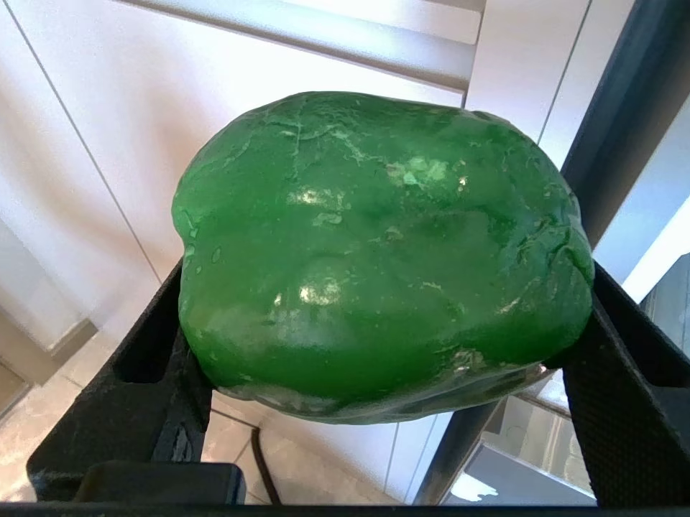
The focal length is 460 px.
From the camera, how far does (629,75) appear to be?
266 mm

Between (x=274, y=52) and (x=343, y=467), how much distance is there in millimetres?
1051

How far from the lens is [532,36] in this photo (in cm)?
24.6

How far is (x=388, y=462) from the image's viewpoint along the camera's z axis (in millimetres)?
973

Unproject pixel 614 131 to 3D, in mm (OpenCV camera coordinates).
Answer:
(174, -82, 297)

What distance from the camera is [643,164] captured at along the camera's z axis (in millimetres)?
297

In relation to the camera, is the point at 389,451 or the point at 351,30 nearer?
the point at 351,30

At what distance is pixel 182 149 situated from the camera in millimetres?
469

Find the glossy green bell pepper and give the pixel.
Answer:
[380,251]

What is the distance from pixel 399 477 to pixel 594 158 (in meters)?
0.898

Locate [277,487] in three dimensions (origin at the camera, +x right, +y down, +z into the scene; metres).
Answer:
(-0.171, 0.573, 1.152)

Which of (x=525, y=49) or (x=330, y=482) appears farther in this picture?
(x=330, y=482)

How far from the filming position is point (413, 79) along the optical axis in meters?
0.305

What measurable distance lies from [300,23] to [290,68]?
0.034 m

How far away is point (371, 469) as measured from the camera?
1.059m

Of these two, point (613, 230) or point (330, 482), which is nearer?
point (613, 230)

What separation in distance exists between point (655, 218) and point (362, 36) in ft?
0.785

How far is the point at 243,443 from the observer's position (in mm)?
1197
